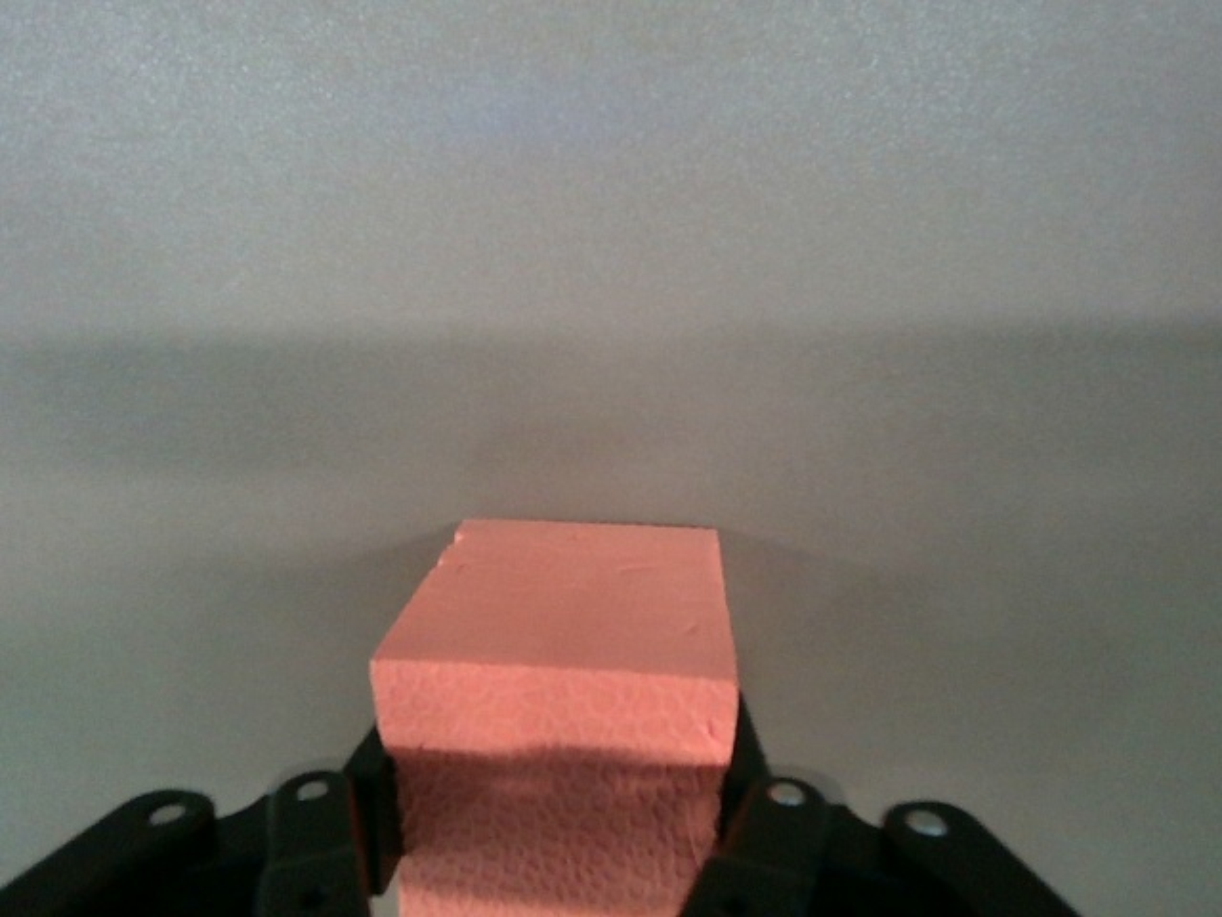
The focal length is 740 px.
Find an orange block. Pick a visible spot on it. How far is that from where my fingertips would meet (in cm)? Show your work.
Where the fingertips would meet: at (570, 746), depth ≈ 16.4 cm
Orange block: at (558, 679), depth ≈ 11.9 cm
Forward = object depth − fingertip depth = 11.9 − 16.4 = -4.5 cm
Right of the fingertips ≈ 0.1 cm
Down from the fingertips ≈ -2.8 cm
Straight-line distance = √(forward² + right² + down²) = √((-4.5)² + 0.1² + (-2.8)²) = 5.3 cm
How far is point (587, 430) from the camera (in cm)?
16.4
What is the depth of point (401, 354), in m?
0.16
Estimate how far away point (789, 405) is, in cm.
16.0
